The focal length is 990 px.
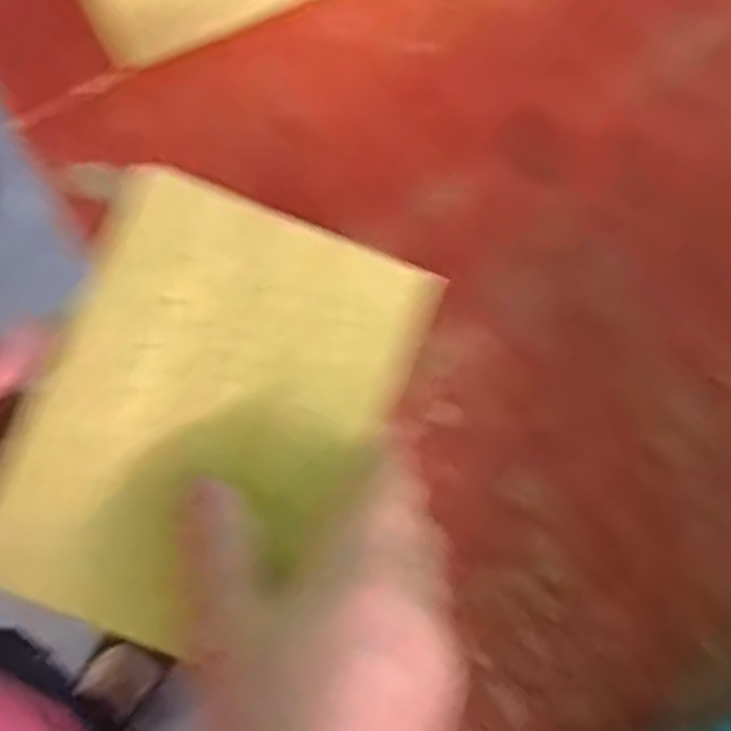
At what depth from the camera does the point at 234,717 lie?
315 millimetres

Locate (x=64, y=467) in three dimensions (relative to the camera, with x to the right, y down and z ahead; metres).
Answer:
(-0.108, 0.037, 0.355)

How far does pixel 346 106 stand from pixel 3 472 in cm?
25.2

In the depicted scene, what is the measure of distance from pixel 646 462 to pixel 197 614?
0.243 meters

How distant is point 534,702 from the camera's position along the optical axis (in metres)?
0.455

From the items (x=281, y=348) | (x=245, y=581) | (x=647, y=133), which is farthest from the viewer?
(x=647, y=133)

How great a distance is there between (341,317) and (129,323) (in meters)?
0.079

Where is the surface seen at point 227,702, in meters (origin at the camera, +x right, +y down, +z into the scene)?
(-0.044, 0.105, 0.317)

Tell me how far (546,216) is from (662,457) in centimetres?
12.9

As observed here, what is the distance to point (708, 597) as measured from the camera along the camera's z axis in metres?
0.470

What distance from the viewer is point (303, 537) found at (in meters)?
0.346

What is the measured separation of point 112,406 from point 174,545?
0.180ft

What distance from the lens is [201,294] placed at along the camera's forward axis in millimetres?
369

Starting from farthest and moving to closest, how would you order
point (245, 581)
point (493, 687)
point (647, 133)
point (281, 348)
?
point (647, 133)
point (493, 687)
point (281, 348)
point (245, 581)

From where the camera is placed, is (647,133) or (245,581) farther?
(647,133)

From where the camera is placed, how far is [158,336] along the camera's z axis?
364mm

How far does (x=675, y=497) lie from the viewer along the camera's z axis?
0.482 metres

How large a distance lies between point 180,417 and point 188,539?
0.145 feet

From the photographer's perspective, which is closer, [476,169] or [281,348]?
[281,348]

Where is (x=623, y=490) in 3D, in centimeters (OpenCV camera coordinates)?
(12.1, 5.9, 48.2)

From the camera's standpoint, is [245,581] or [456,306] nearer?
[245,581]

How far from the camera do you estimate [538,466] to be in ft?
1.577

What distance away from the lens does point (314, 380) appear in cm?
37.0
